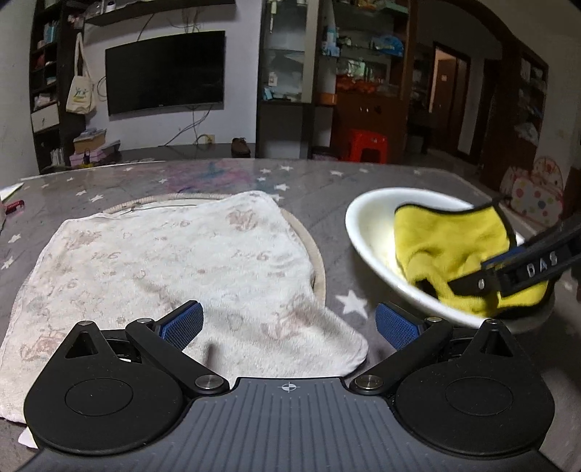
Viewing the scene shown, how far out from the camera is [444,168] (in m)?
3.218

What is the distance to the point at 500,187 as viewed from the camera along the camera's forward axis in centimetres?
264.4

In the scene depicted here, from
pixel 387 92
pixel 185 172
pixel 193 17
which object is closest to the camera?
pixel 185 172

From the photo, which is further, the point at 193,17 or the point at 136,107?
the point at 136,107

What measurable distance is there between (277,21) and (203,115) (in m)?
0.977

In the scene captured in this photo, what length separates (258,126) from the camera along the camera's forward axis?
1.797 m

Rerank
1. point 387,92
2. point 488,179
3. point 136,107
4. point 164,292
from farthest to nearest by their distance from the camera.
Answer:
1. point 488,179
2. point 387,92
3. point 136,107
4. point 164,292

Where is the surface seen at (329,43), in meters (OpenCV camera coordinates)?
(0.308, -1.461, 1.632)

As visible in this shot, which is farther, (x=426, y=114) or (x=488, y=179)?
(x=426, y=114)

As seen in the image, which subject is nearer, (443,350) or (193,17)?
(443,350)

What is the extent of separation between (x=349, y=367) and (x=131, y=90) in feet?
8.001

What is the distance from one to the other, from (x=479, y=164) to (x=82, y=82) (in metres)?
4.780

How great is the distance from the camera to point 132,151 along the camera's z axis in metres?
1.992

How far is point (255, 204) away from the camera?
1.092 feet

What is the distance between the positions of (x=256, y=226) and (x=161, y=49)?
2.191 metres

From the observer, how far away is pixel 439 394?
4.9cm

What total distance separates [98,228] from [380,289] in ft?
1.053

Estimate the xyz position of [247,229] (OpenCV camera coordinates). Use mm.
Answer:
(-45, -9, 290)

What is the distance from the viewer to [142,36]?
1.509m

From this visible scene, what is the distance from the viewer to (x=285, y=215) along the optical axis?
31.8 centimetres

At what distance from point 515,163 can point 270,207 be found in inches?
141.72

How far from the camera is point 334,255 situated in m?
0.257

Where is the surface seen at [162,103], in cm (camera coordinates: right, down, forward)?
(-103.6, -110.4, 185.6)
